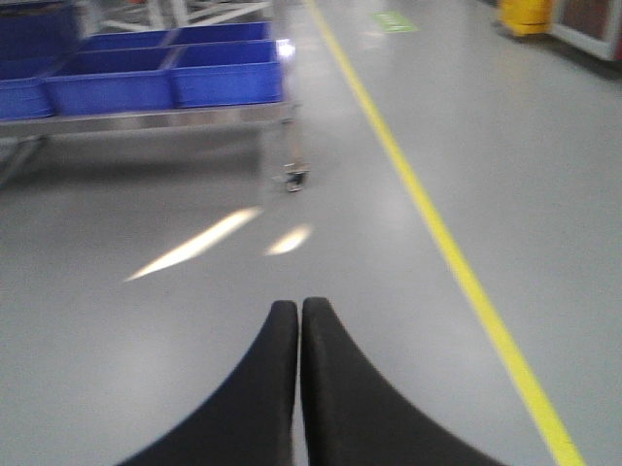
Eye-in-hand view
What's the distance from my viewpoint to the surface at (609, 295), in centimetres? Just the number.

145.1

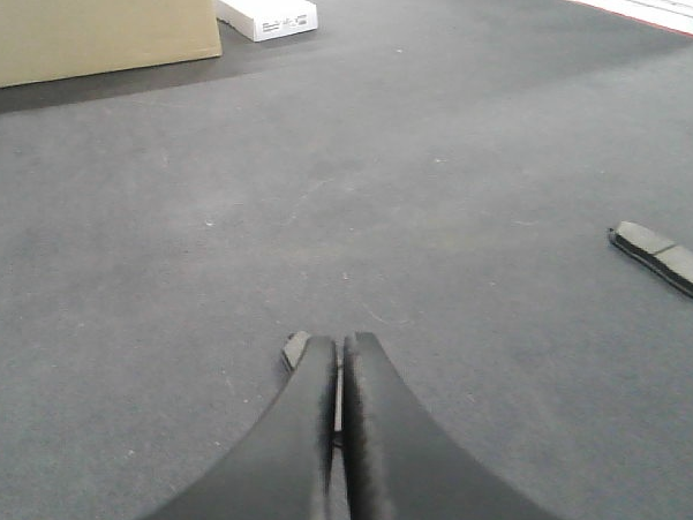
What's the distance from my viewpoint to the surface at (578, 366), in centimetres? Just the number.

41.7

